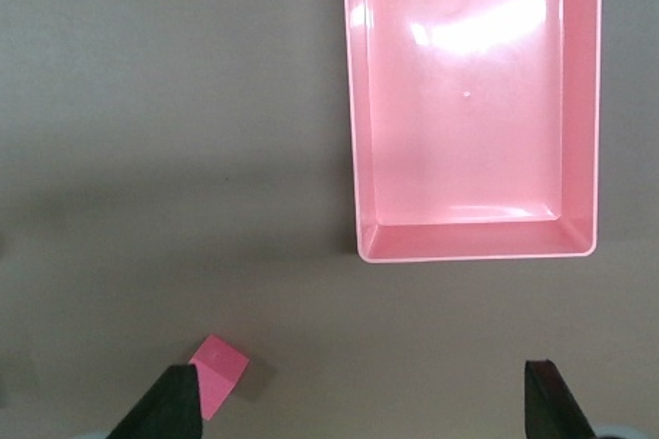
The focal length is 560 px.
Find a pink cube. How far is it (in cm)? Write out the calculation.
Pixel: (219, 365)
Endpoints: (192, 364), (230, 392)
Span in pixels = √((230 - 192)² + (392 - 364)²) = 47 px
Actual span ≈ 5.5 cm
Depth = focal length · actual span / span in pixels = 560 · 5.5 / 47 = 65.5 cm
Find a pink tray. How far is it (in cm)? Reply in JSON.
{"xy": [473, 22], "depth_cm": 61.6}
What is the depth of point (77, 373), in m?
0.712
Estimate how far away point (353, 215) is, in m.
0.662
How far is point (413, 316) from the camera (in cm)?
68.2
